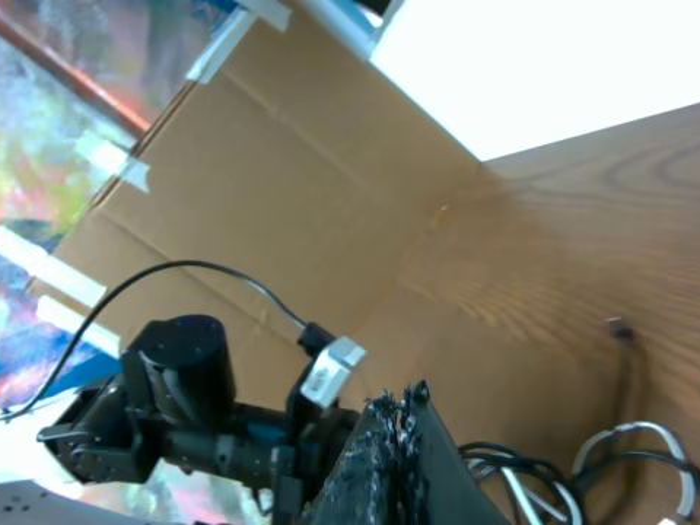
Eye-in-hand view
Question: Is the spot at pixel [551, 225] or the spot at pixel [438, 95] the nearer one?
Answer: the spot at pixel [551, 225]

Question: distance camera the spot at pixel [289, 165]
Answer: 103.3 centimeters

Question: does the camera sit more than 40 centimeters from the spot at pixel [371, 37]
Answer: yep

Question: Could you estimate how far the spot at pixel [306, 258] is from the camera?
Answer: 105.9 centimeters

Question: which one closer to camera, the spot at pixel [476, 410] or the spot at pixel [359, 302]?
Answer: the spot at pixel [476, 410]

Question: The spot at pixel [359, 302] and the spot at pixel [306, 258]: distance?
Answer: 15.6 centimeters

